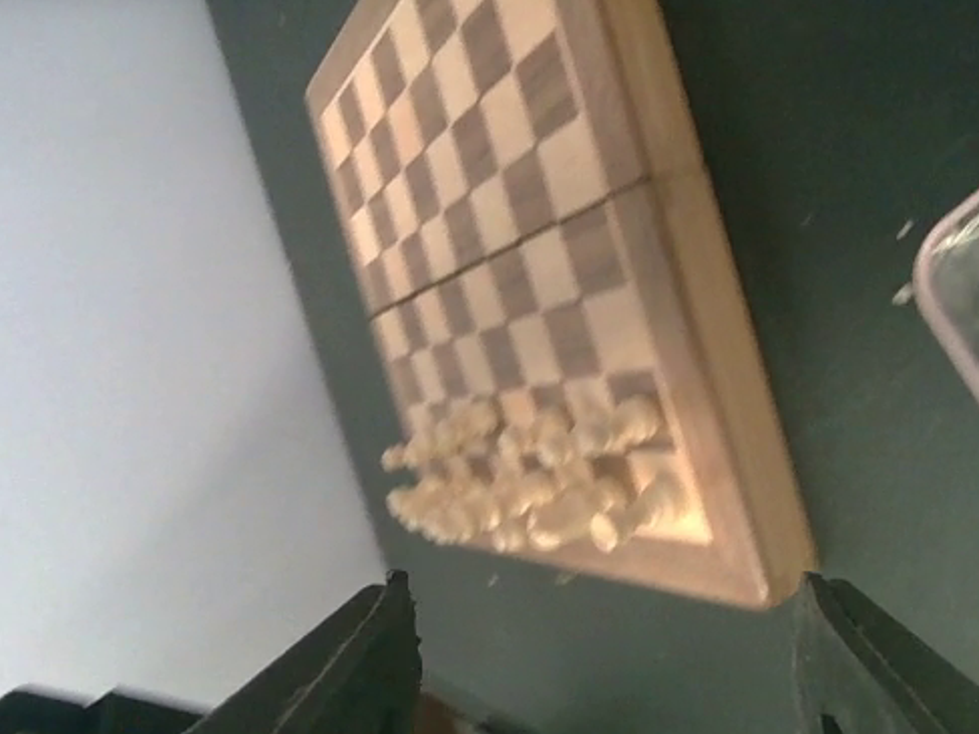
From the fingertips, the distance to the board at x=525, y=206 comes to 228 millimetres.
